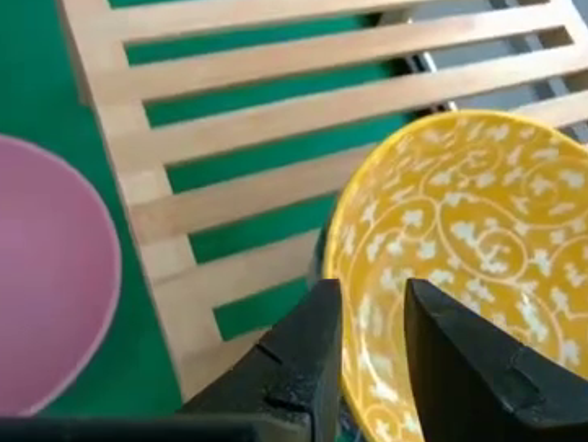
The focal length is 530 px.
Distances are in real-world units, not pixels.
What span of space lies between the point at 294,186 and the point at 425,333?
117 mm

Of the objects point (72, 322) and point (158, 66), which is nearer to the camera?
point (158, 66)

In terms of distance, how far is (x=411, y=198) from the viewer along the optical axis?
0.597 ft

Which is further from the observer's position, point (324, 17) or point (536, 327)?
point (324, 17)

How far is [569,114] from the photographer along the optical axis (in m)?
0.236

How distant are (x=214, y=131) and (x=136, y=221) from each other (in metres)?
0.045

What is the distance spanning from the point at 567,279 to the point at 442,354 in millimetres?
126

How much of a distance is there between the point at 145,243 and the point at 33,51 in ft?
0.884

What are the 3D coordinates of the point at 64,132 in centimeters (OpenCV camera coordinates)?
(-15.1, -5.8, 36.3)

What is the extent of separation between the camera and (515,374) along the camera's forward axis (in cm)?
6.6

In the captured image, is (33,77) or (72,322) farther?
(33,77)

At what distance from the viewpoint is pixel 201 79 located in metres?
0.208

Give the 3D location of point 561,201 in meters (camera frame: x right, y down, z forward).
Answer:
(0.094, -0.007, 0.178)

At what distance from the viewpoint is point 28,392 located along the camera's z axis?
0.932 feet

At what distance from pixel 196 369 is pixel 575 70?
0.230m

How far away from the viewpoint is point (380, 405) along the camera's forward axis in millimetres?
168

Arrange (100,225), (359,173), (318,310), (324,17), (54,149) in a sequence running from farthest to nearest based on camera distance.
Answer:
(54,149) > (100,225) > (324,17) > (359,173) > (318,310)

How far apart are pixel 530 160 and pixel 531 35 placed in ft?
0.421

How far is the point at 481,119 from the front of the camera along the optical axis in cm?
16.4

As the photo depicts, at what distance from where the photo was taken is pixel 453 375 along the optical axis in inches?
3.02

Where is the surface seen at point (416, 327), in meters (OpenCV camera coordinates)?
(0.022, 0.019, 0.095)

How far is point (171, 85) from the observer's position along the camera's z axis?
204mm

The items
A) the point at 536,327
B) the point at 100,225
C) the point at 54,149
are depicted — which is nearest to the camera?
the point at 536,327
